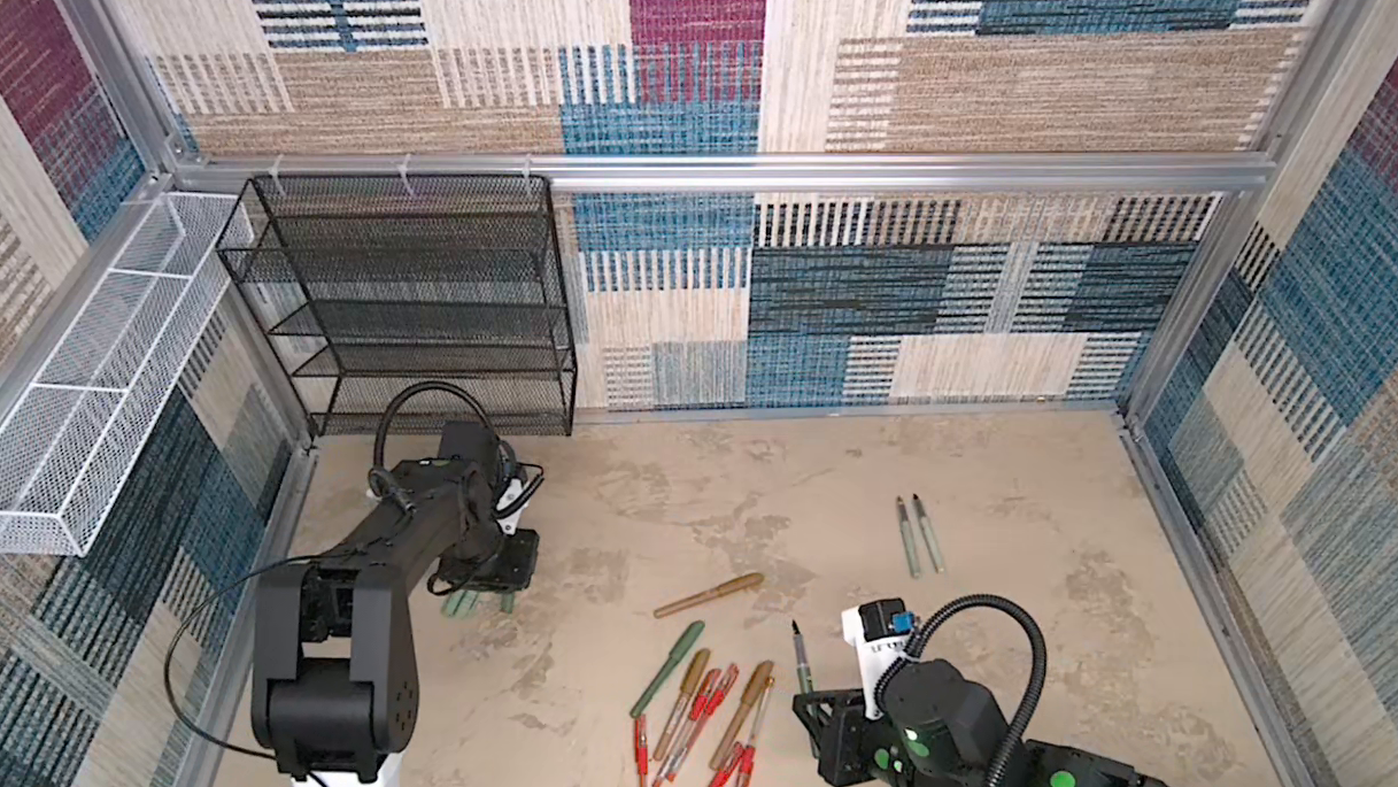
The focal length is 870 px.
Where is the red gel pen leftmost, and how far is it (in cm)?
(640, 739), 92.1 cm
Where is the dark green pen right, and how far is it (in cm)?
(689, 637), 99.4 cm
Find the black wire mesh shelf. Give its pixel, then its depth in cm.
(468, 282), 110.2 cm
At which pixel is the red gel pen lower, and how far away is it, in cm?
(721, 778), 89.4 cm
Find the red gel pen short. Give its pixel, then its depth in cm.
(747, 755), 90.9 cm
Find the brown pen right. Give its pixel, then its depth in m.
(763, 672), 0.967 m
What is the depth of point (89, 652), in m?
0.828
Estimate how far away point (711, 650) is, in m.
0.989
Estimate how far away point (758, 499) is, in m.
1.131
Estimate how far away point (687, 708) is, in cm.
94.5
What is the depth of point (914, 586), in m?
1.051
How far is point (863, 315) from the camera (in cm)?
114.5
